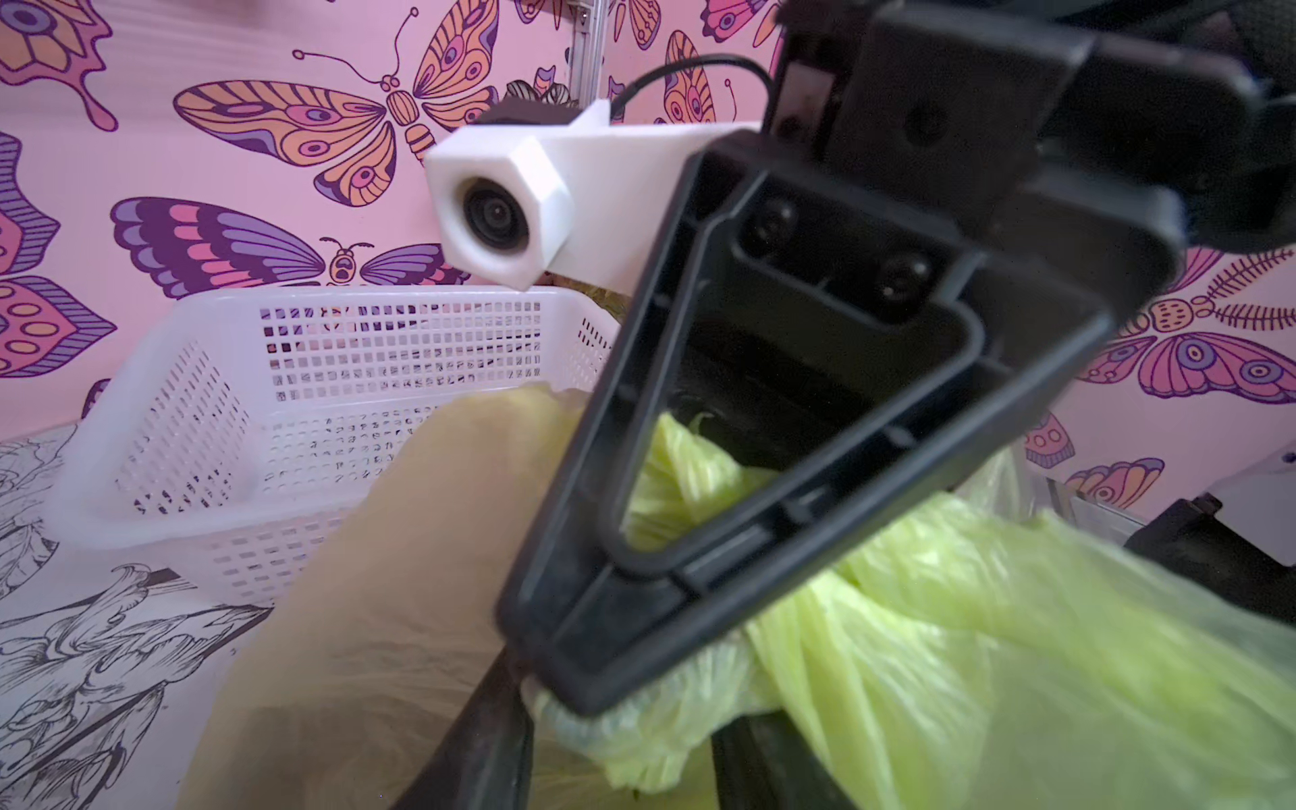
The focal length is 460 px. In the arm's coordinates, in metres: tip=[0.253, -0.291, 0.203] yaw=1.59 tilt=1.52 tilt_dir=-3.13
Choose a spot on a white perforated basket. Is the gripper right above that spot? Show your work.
White perforated basket: pixel (240, 434)
Where the gripper would land: (627, 654)
Offset right in the picture ≈ -0.293 m
Offset up in the picture ≈ 0.251 m
Picture right, in the arm's axes = (cos(yaw), sin(yaw)) = (cos(1.59), sin(1.59)) = (-0.019, 1.000)
Picture up, in the arm's axes = (-sin(yaw), cos(yaw)) = (-1.000, -0.019)
Move = offset right × picture right + offset up × picture up = -0.293 × (-0.019, 1.000) + 0.251 × (-1.000, -0.019) = (-0.245, -0.298) m
Goal = tip + move = (0.253, -0.291) + (-0.245, -0.298) = (0.008, -0.589) m
Distance to move = √((-0.245)² + (-0.298)²) = 0.386 m
Lined up (within 0.02 m)? 0.386 ≥ 0.02, so no
